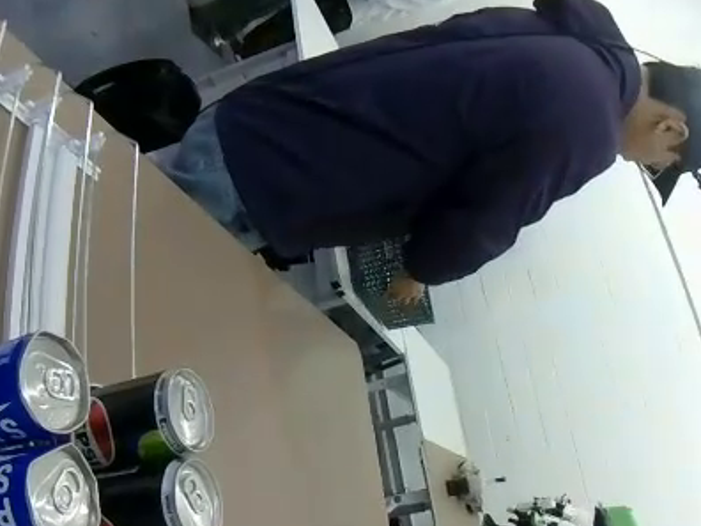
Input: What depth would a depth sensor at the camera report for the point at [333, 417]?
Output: I'd say 109 cm.
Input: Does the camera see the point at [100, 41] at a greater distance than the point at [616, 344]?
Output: no
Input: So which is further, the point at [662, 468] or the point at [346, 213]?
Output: The point at [662, 468] sits farther back.
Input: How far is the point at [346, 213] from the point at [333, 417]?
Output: The distance is about 35 cm.
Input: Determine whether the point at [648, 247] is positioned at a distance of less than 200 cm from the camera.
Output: no
